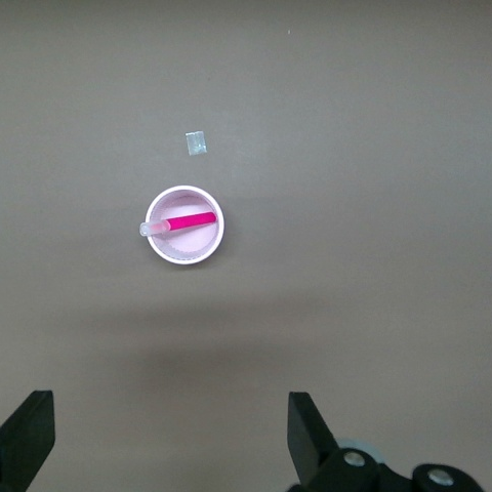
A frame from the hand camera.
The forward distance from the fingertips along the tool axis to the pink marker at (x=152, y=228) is 0.296 m.
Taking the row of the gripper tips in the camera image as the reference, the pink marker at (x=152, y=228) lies above it.
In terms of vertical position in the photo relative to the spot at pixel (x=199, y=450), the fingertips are further up.
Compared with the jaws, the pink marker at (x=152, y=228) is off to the left.
